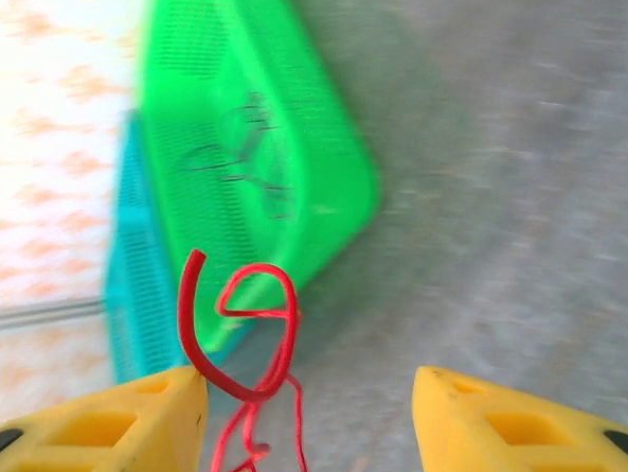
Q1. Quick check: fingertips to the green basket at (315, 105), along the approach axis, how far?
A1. roughly 238 millimetres

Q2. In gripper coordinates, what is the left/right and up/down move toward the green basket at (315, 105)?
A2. 4 millimetres right, then 22 millimetres up

